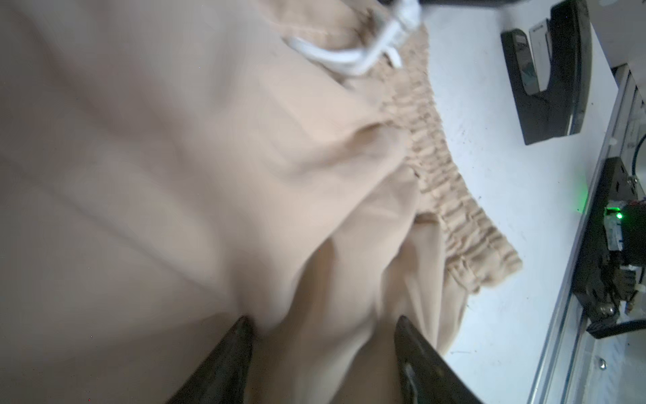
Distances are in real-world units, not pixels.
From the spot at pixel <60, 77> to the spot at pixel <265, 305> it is 10.6 cm.
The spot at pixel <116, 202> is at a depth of 8.2 cm.
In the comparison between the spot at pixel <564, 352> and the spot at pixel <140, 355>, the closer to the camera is the spot at pixel <140, 355>.
